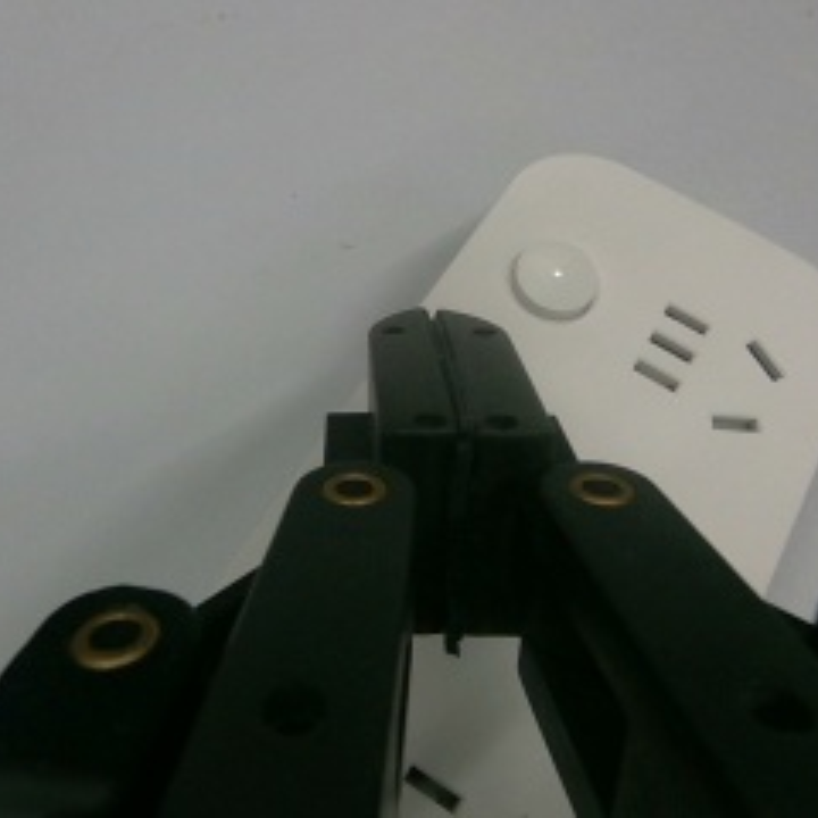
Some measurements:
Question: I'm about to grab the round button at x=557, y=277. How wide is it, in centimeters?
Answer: My estimate is 1.5 centimeters.

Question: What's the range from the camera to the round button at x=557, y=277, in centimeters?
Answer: Its depth is about 12.6 centimeters.

